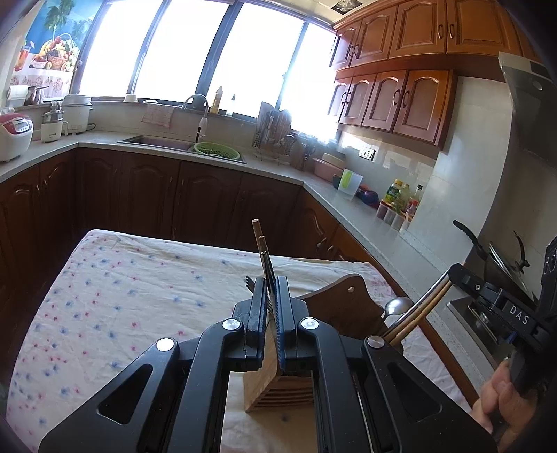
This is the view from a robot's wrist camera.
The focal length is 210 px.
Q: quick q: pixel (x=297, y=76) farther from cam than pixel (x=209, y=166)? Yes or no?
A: Yes
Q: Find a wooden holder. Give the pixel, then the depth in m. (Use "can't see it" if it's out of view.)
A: (x=274, y=390), 0.155 metres
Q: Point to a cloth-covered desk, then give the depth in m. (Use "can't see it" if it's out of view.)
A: (x=115, y=299), 0.265 metres
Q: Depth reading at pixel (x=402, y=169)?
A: About 1.147 metres
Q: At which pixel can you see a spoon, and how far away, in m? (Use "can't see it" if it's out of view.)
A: (x=397, y=307), 0.210 metres
